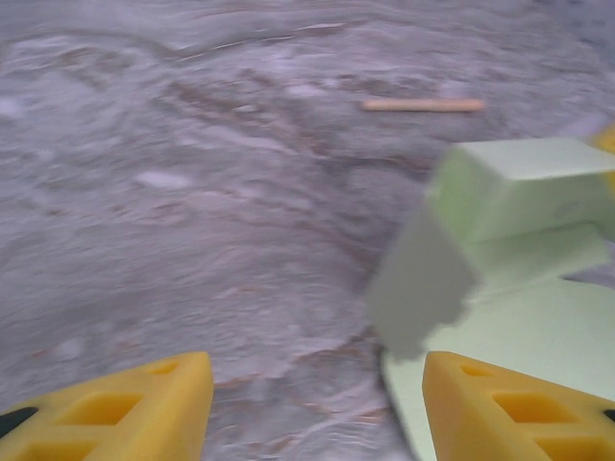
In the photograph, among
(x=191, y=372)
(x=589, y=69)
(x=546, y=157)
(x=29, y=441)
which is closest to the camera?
(x=29, y=441)

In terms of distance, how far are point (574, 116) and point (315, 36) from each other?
324 millimetres

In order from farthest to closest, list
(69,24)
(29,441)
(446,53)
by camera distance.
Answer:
(446,53) → (69,24) → (29,441)

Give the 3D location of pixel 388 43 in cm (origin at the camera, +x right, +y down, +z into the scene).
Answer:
(8.6, -21.0, 41.9)

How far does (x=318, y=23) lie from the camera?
401mm

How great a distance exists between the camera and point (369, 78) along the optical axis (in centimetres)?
37.4

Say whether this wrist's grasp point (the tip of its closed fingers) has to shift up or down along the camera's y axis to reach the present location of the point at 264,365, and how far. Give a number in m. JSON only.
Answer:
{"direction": "down", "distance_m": 0.039}

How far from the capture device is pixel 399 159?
12.72 inches

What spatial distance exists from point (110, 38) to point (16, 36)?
0.205 ft

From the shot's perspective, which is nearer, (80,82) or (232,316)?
(232,316)

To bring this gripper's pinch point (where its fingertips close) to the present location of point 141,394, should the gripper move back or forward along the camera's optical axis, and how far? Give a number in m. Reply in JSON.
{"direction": "back", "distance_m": 0.024}

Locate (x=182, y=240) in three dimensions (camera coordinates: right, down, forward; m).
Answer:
(-0.080, 0.006, 0.231)

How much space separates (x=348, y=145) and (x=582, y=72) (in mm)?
433

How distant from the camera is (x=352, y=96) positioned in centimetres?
35.0

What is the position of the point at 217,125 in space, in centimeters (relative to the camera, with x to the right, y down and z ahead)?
(-7.2, -8.1, 28.7)

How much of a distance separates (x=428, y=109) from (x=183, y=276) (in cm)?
28.1

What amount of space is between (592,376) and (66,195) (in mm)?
367

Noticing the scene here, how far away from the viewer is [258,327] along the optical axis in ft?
0.708

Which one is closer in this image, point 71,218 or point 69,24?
point 71,218

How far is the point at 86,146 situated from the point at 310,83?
7.63 inches

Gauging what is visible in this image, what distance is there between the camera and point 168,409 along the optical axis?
2.70 inches

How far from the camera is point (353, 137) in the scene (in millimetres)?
321

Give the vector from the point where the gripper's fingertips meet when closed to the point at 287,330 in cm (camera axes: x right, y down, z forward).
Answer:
(-1.6, 2.3, 12.7)

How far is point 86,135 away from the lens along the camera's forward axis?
0.250 metres

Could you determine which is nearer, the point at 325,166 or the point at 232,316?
the point at 232,316

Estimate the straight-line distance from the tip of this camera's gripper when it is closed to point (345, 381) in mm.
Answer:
132

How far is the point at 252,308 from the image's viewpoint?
0.221 m
